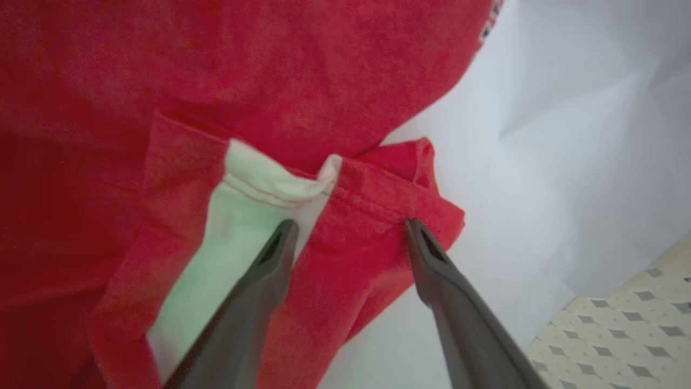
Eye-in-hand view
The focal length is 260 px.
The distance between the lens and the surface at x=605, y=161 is 128 millimeters.
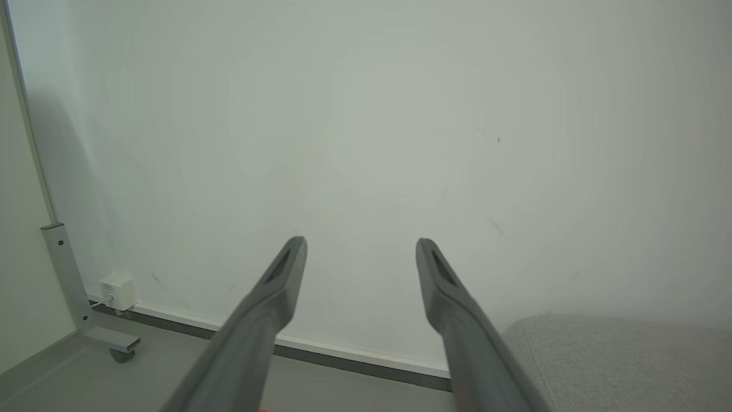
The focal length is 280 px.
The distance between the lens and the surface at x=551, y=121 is 464 millimeters.
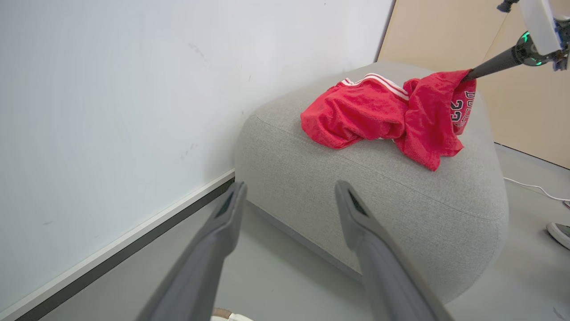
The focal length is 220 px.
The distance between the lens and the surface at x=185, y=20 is 406 millimeters.
